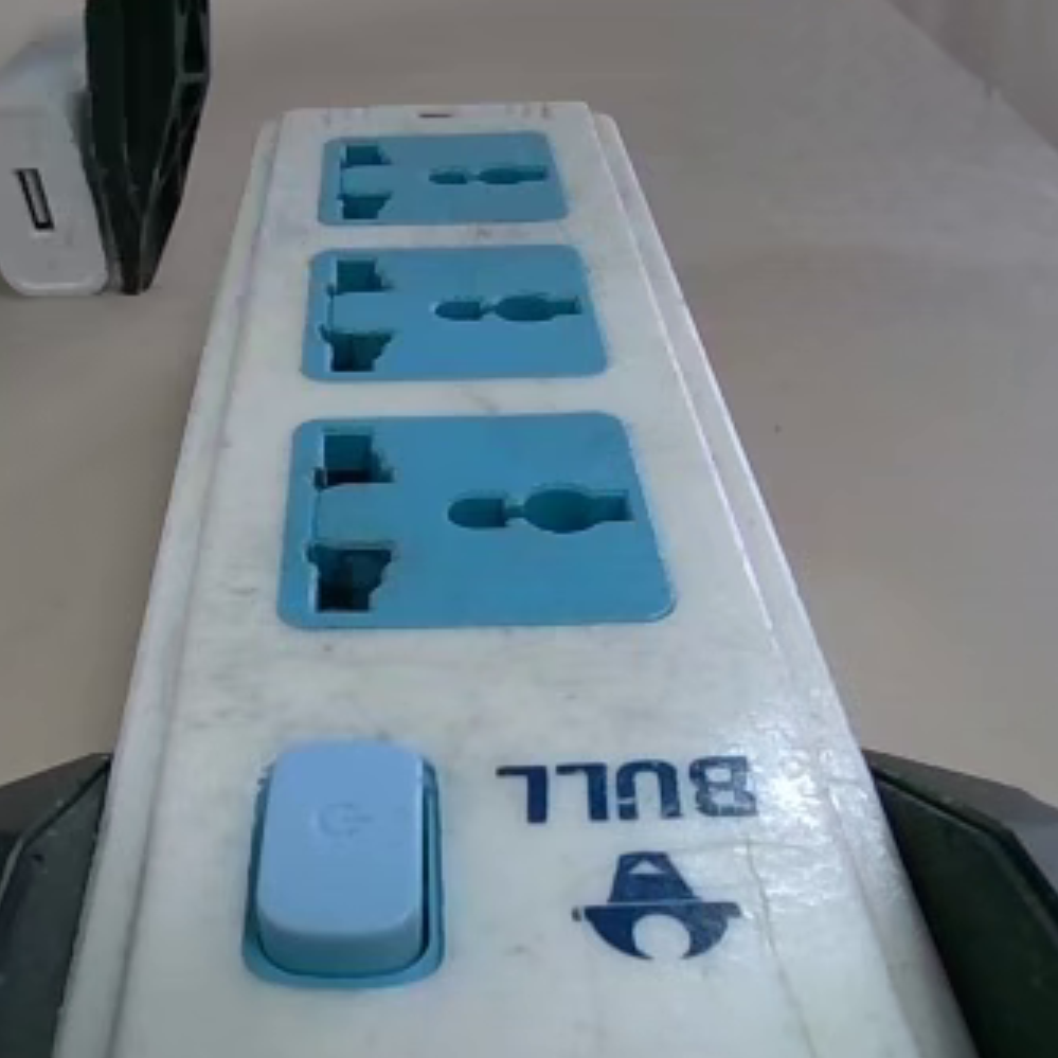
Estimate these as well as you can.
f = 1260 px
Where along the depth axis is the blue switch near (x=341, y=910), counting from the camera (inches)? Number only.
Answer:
3.0
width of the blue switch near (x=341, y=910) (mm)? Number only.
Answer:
11
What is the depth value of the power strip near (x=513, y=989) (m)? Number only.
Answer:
0.076
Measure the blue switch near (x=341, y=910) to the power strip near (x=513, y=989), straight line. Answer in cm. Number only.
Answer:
1.1
